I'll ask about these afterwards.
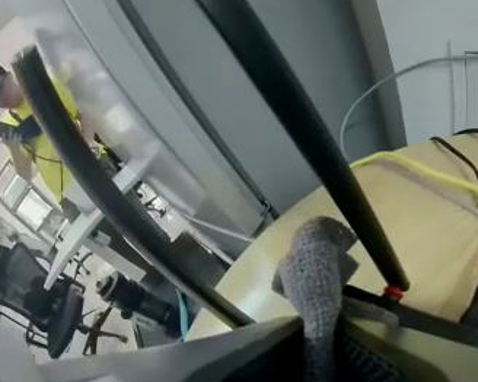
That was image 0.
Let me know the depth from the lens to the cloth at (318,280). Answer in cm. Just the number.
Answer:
9.0
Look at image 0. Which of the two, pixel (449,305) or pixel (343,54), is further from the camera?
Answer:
pixel (343,54)
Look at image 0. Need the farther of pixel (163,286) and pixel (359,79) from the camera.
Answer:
pixel (163,286)
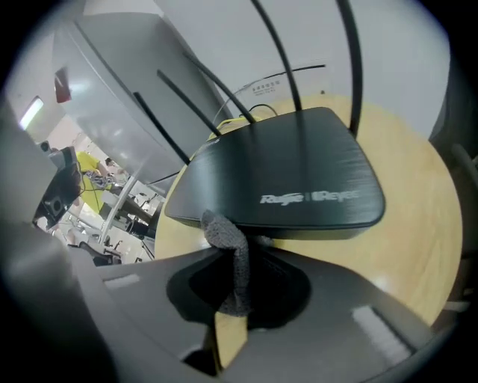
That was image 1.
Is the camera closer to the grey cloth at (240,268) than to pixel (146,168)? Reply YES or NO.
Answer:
YES.
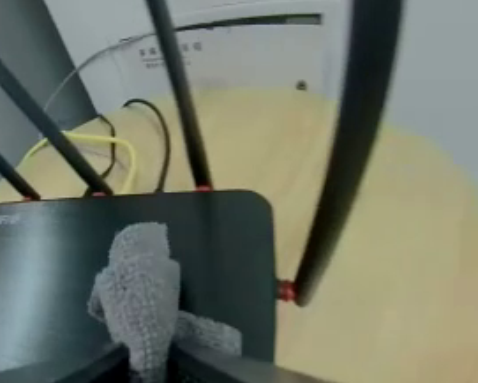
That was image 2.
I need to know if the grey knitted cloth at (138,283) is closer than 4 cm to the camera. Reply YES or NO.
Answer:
NO.
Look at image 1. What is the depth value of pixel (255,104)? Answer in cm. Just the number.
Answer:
38.8
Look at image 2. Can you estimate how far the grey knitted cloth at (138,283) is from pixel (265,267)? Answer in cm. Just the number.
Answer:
6.4
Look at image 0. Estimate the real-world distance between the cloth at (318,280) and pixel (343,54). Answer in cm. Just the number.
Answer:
52.1
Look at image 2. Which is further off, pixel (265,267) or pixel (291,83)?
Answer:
pixel (291,83)
